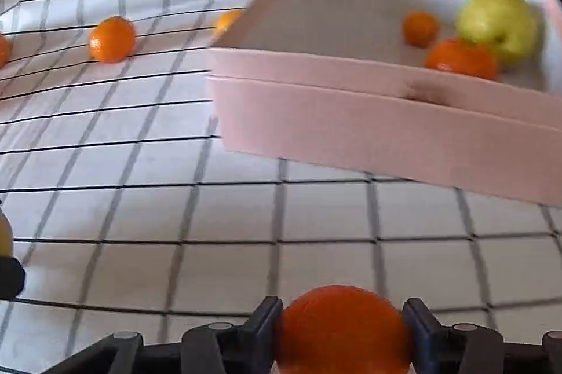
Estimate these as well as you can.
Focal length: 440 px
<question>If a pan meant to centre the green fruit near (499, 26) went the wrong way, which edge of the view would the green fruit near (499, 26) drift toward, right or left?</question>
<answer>right</answer>
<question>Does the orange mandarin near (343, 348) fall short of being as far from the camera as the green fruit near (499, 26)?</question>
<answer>yes</answer>
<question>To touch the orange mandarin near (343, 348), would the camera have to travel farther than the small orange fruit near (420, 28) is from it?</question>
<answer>no</answer>
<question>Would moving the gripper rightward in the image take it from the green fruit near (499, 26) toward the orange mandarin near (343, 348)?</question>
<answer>no</answer>
